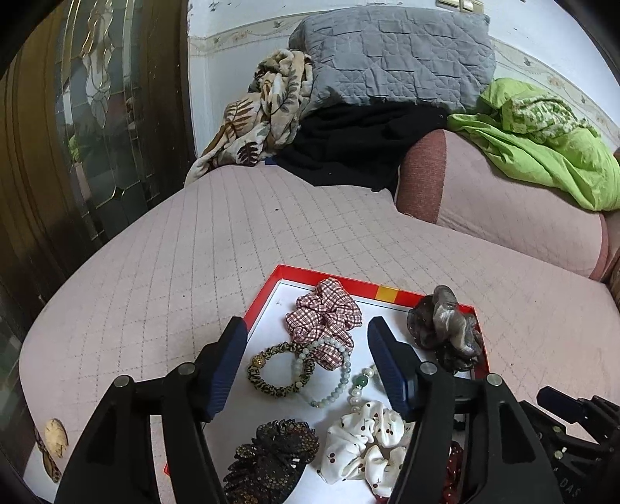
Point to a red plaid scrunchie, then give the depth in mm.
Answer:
(323, 314), 241 mm

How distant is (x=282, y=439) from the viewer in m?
0.121

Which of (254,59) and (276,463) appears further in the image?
(254,59)

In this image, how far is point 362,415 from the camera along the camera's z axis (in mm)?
151

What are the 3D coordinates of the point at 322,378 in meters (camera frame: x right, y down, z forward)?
(0.014, 0.113, 0.207)

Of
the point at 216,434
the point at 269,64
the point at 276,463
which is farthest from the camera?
the point at 269,64

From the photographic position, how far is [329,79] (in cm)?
48.8

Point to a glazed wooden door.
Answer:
(89,116)

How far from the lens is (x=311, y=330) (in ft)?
0.730

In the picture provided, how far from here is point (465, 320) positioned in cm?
17.8

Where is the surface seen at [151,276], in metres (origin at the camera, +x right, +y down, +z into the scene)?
(-0.244, 0.026, 0.313)

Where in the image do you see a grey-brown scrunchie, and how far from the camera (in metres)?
(445, 330), 0.183 metres

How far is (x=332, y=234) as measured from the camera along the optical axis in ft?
1.350

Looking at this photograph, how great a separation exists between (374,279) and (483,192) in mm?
372

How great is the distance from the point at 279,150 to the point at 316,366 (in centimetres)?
60.9

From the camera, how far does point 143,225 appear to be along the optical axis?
1.430 ft

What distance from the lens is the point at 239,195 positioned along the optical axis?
0.511m

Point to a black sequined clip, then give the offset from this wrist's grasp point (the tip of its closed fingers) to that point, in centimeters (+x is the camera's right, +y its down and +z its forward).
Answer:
(271, 461), offset (-2.2, 8.4, -2.9)

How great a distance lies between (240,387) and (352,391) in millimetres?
105

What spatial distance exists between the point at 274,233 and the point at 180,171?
766 millimetres

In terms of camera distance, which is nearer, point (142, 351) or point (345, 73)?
point (142, 351)

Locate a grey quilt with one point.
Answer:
(395, 54)

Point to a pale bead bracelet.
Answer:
(329, 372)
